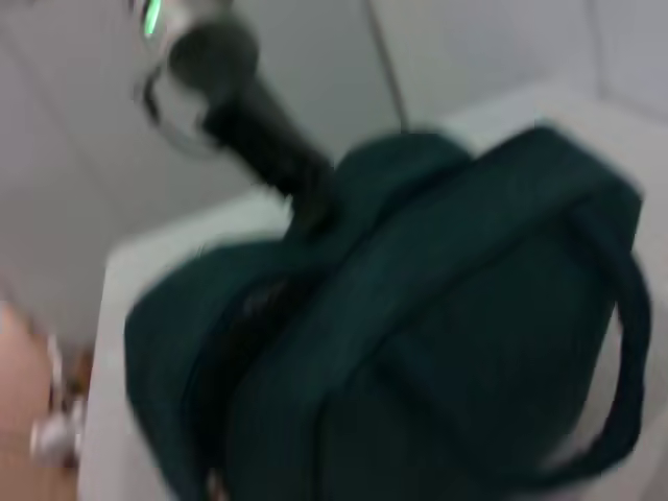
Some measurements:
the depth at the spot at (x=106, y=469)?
Approximately 0.46 meters.
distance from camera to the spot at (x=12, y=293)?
Estimated at 1.64 meters.
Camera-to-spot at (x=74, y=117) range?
It's 1.43 meters away.
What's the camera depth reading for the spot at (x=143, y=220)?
About 1.59 meters.
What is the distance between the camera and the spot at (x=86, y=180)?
Approximately 1.51 meters.
